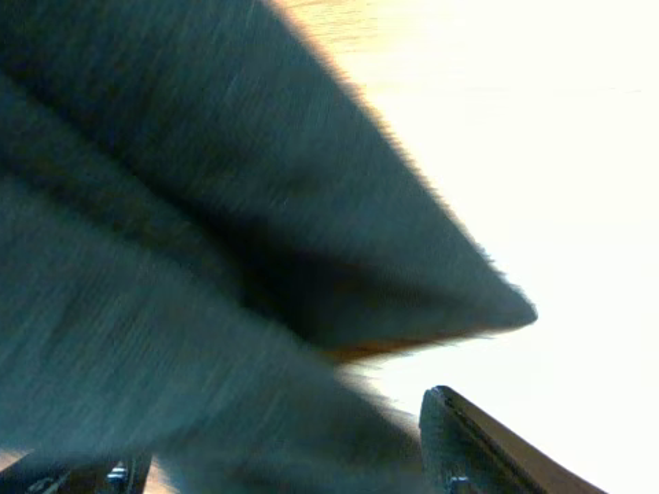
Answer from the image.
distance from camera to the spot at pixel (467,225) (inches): 10.5
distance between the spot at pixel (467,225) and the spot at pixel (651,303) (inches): 3.6
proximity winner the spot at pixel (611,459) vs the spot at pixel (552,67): spot at pixel (611,459)
